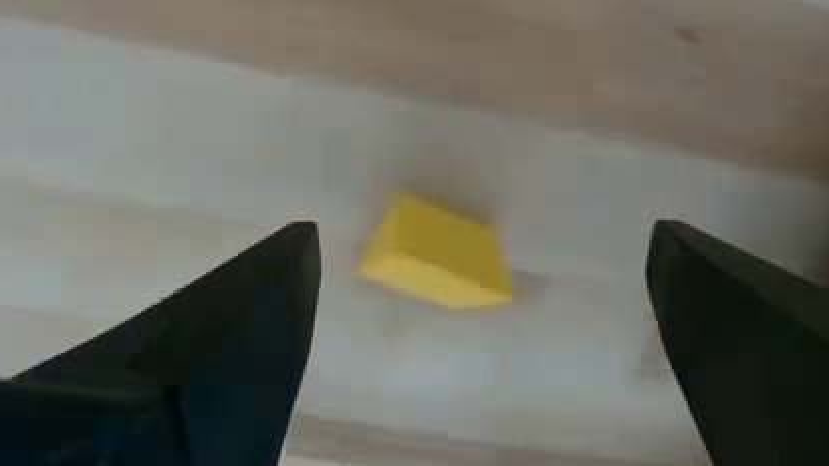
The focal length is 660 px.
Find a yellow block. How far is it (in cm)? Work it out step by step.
Position in the image: (436, 257)
Edge pixels: (378, 231), (510, 287)
Apparent size = √((510 − 378)² + (287 − 231)²) = 143 px
True size ≈ 3.9 cm
Depth = focal length × true size ÷ apparent size = 660 × 3.9 ÷ 143 = 18.0 cm
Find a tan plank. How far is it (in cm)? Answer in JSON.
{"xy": [727, 73], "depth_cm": 17.1}
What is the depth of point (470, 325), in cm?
20.3
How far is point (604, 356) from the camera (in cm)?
20.8
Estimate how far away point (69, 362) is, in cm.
6.3
